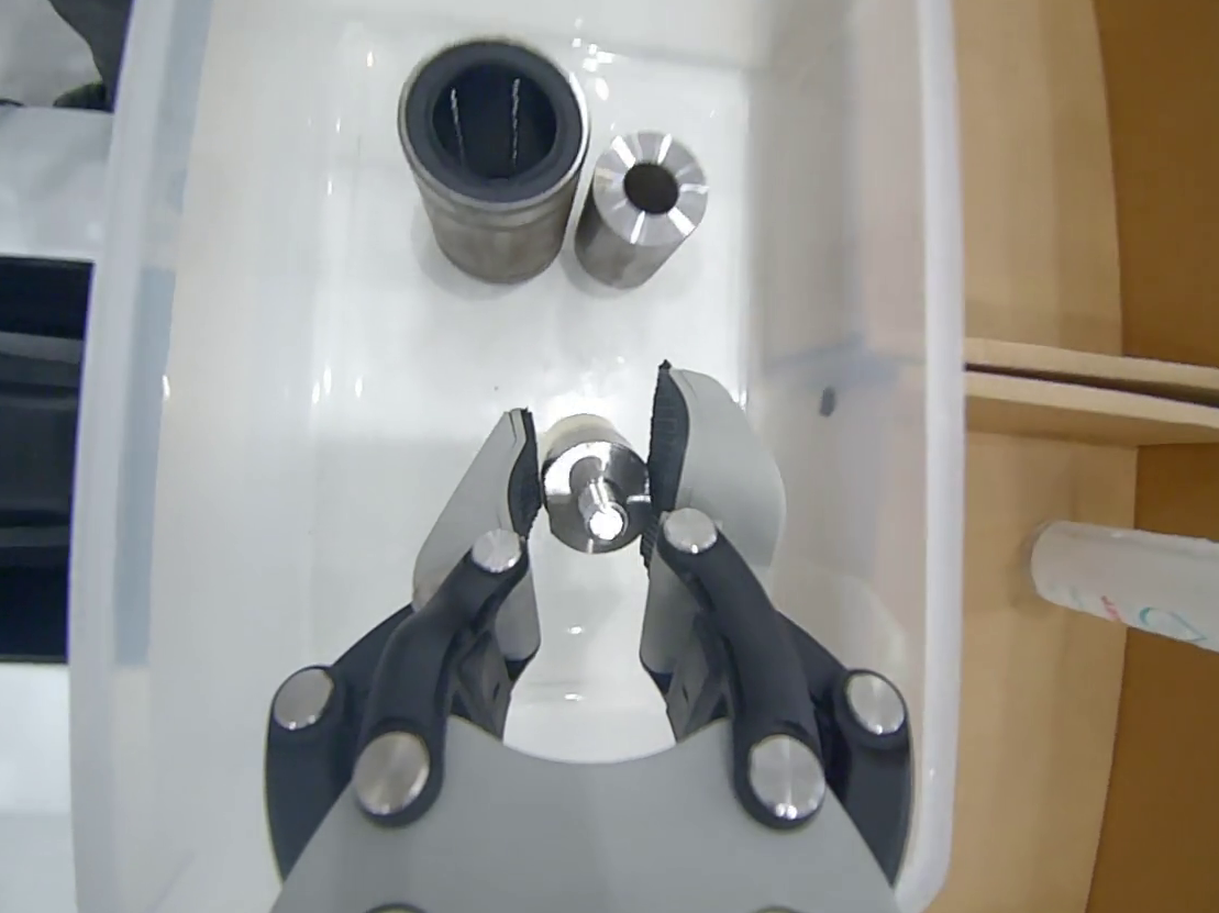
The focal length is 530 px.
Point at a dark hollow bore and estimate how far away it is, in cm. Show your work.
Position in the image: (653, 190)
Edges: (630, 168), (671, 208)
Size in the image = sqrt((671 - 630)^2 + (208 - 168)^2) = 57 px
Physical size: about 1.9 cm
Distance = focal length * physical size / size in the image = 530 * 1.9 / 57 = 17.7 cm
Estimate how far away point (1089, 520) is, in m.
0.251
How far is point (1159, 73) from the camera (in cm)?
23.9
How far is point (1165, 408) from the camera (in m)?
0.179
